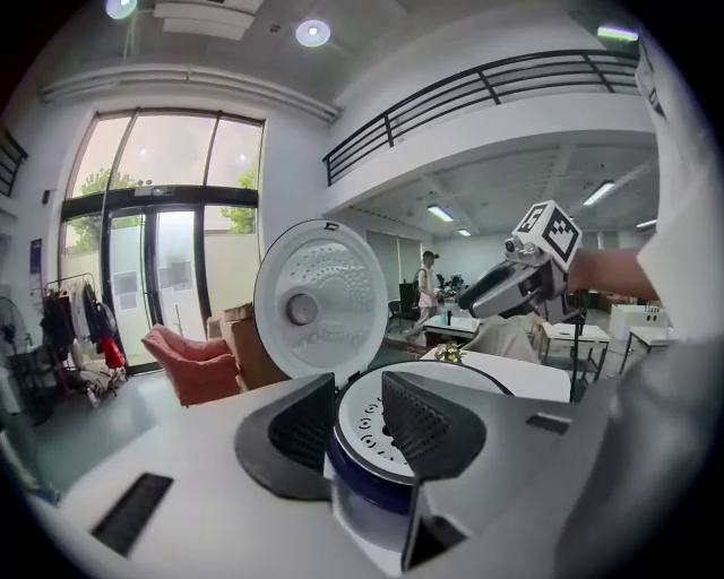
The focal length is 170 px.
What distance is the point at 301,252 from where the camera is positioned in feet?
0.776

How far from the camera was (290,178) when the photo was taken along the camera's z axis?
2.751 meters

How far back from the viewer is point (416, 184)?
103.49 inches

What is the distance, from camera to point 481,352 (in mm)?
950

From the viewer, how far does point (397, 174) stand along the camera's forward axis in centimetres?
195.1

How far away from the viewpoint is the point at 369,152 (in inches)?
93.20

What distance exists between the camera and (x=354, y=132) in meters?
2.459

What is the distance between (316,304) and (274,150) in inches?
147.78

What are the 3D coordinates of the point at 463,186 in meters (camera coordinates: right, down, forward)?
(1.931, -1.891, 2.529)

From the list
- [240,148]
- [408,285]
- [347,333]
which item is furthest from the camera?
[408,285]

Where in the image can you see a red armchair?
(192, 362)

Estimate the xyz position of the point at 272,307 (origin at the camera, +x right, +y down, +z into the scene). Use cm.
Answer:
(-10.5, 2.1, 19.9)

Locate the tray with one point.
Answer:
(365, 421)

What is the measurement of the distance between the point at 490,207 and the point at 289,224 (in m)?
4.566

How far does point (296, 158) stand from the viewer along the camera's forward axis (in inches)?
110.01

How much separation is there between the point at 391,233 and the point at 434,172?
8.951 feet

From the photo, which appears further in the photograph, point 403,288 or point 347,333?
point 403,288

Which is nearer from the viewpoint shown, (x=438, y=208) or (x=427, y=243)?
(x=438, y=208)

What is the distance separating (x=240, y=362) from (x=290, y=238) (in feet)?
5.649
